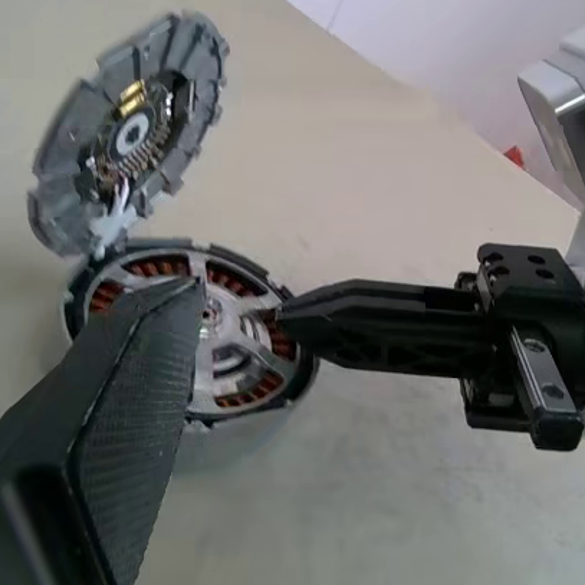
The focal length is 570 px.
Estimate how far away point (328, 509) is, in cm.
19.7
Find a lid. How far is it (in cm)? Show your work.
Location: (124, 135)
Opposite edges: (60, 255), (193, 13)
Apparent span = √((193 - 60)² + (255 - 13)²) = 276 px
Physical span ≈ 8.8 cm
Depth = focal length × physical span / apparent span = 570 × 8.8 / 276 = 18.2 cm
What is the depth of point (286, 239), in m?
0.321
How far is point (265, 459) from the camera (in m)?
0.201
